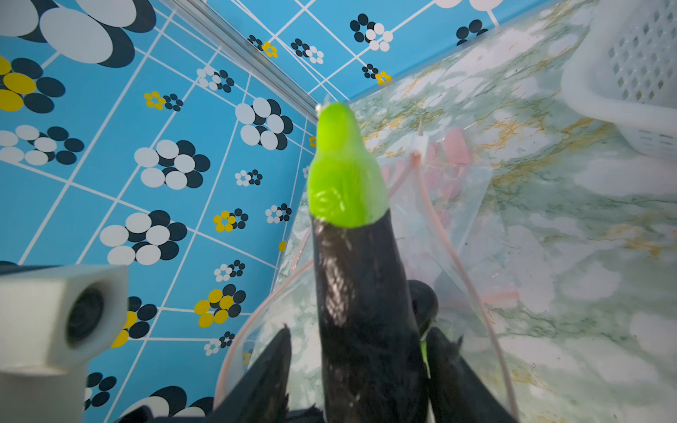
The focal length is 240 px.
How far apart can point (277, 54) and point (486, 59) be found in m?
0.45

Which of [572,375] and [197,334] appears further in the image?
[197,334]

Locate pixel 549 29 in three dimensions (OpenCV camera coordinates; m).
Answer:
(0.264, -0.223, 0.316)

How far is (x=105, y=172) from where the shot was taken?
1.322 feet

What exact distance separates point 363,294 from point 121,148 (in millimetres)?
548

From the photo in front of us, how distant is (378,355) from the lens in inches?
3.04

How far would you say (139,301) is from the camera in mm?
429

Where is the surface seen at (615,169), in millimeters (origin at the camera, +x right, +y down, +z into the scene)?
(248, -33, 221)

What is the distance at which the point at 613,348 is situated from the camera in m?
0.18

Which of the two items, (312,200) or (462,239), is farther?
(462,239)

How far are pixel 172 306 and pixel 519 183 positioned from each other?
0.61 meters

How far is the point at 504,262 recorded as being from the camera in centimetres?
25.4

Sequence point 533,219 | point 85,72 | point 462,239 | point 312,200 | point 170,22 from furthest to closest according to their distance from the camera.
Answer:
point 170,22, point 85,72, point 462,239, point 533,219, point 312,200

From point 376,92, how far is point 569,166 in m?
0.40

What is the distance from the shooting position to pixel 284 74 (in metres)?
0.61

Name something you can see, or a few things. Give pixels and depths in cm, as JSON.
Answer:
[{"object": "eggplant", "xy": [362, 293], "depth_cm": 7.9}]

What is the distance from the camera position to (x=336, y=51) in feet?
1.70

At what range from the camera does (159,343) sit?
0.45 meters
